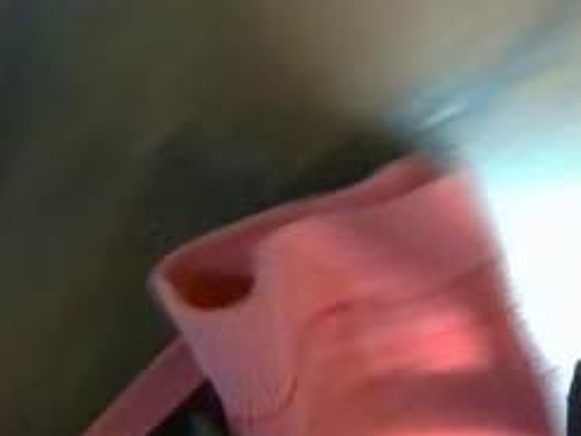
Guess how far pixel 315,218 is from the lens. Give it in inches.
Around 3.8 inches.
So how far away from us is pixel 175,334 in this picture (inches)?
Around 4.2 inches.
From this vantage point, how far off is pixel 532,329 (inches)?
Around 4.3 inches.
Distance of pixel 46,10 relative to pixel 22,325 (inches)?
Around 1.6 inches.
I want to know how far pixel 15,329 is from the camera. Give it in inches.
Around 4.1 inches.
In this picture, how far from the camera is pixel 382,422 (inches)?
Around 4.0 inches.
